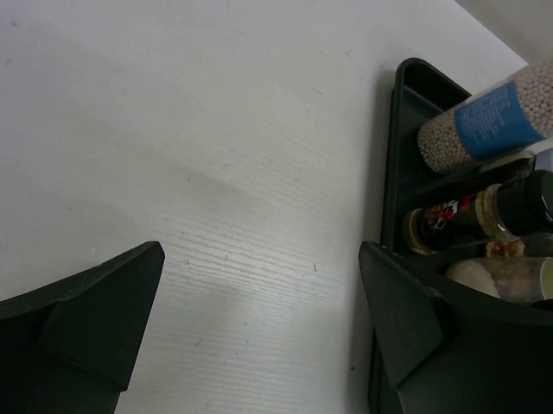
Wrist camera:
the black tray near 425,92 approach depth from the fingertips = 9 in
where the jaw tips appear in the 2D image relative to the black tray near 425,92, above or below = below
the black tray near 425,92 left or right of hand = right
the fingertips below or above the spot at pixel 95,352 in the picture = above
